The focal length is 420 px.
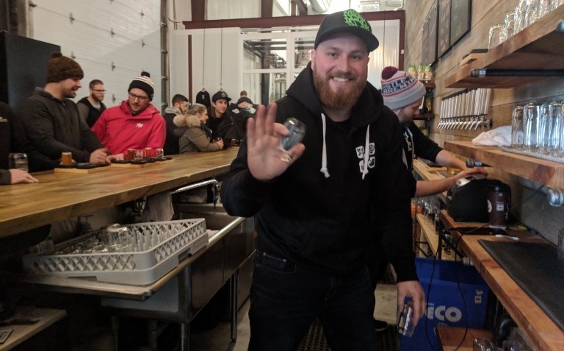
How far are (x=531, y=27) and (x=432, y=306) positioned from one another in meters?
1.48

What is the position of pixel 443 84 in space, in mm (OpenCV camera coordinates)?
(1459, -824, 3807)

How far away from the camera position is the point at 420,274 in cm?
221

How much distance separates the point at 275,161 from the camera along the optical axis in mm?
1081

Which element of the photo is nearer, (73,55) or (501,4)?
(501,4)

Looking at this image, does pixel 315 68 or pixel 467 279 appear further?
pixel 467 279

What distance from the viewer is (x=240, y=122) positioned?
250 inches

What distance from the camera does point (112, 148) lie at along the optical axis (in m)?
3.61

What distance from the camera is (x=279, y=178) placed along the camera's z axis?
1359 mm

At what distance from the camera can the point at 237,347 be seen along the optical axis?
2611mm

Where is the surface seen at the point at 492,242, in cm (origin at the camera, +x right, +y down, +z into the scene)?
(82, 26, 163)

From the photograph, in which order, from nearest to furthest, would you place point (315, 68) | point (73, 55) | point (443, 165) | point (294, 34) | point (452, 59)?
point (315, 68) < point (443, 165) < point (452, 59) < point (73, 55) < point (294, 34)

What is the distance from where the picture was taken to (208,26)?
9.36 metres

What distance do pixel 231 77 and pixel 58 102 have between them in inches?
255

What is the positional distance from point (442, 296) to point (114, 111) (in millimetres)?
2918

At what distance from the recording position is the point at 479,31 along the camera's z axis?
8.70 feet

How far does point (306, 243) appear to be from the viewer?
1.34 metres

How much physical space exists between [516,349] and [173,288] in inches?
51.1

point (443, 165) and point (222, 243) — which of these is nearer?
point (222, 243)

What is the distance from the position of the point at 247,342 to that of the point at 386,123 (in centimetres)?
179

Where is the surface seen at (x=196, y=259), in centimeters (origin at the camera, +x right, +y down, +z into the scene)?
(-36, 36, 179)

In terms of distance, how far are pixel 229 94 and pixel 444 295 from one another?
26.5 feet

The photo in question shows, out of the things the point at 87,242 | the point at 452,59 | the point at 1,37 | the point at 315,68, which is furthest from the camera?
the point at 1,37
